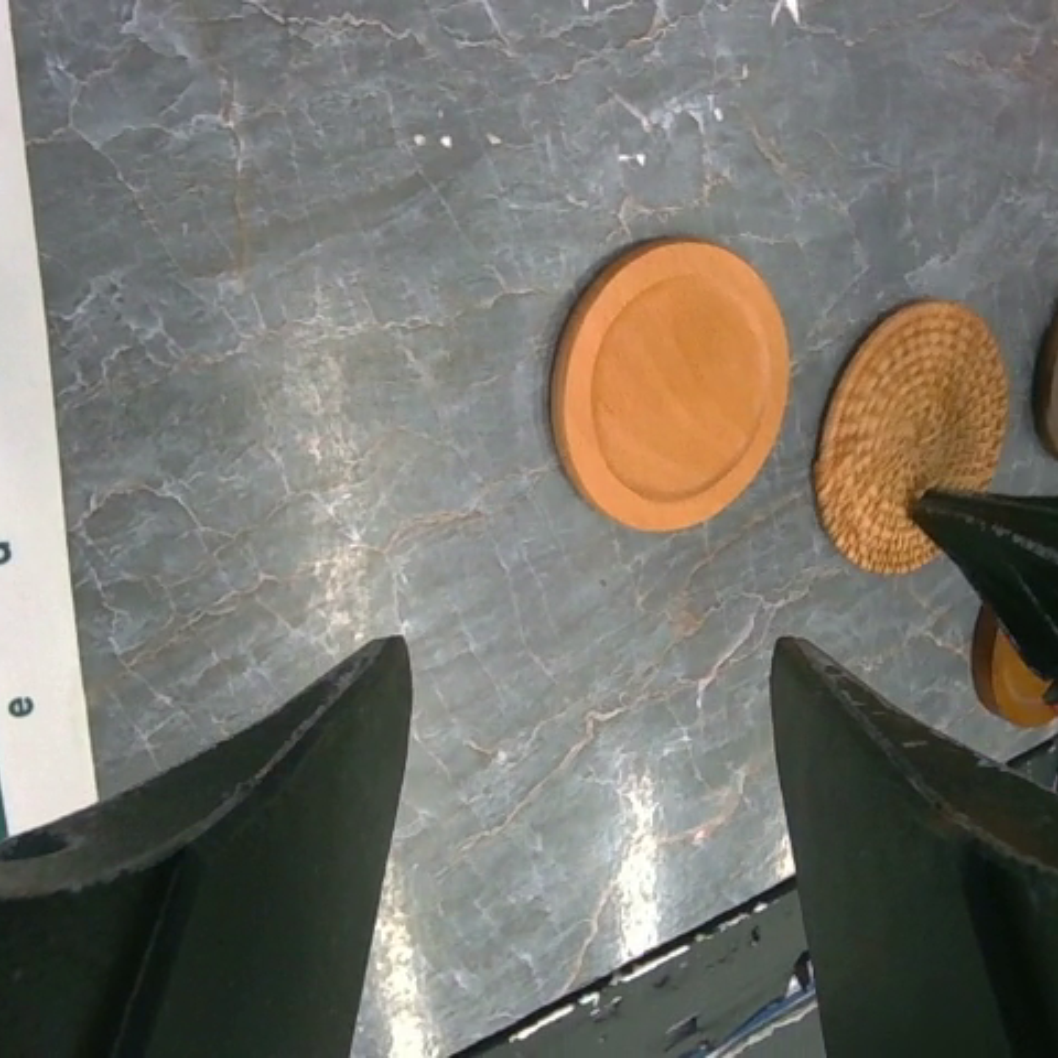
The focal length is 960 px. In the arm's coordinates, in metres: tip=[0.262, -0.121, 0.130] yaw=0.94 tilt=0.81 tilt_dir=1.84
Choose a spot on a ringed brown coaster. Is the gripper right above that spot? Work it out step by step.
Ringed brown coaster: at (913, 428)
Where the gripper would land: (335, 494)
Offset right in the picture ≈ 0.226 m
Offset up in the picture ≈ -0.004 m
Picture right, in the arm's axes = (cos(yaw), sin(yaw)) = (cos(0.94), sin(0.94)) = (0.590, 0.808)
Picture up, in the arm's axes = (-sin(yaw), cos(yaw)) = (-0.808, 0.590)
Move = offset right × picture right + offset up × picture up = 0.226 × (0.590, 0.808) + (-0.004) × (-0.808, 0.590) = (0.137, 0.180) m
Target = tip + move = (0.262, -0.121) + (0.137, 0.180) = (0.399, 0.059) m
Length of the move = √(0.137² + 0.180²) = 0.226 m
Lined up (within 0.02 m)? 0.226 ≥ 0.02, so no
